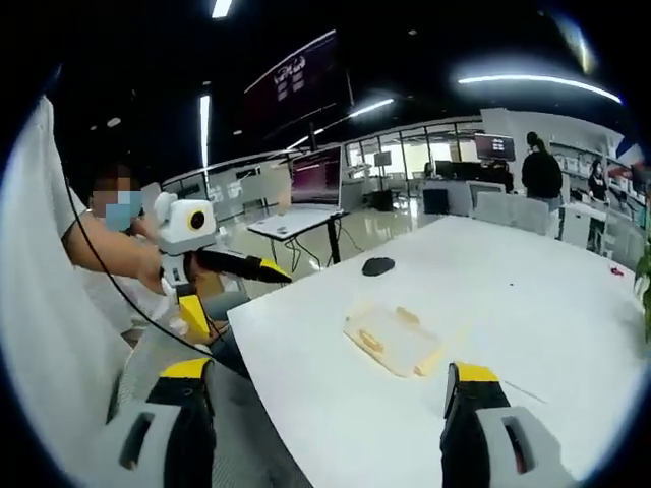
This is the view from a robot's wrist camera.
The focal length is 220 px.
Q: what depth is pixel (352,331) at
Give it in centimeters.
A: 39 centimeters
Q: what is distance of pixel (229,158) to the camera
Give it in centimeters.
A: 476 centimeters
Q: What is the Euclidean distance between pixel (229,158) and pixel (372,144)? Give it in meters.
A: 3.72 meters
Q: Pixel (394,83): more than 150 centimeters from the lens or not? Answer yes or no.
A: Yes
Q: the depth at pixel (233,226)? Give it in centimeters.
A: 442 centimeters
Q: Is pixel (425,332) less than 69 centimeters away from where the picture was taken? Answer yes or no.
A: Yes
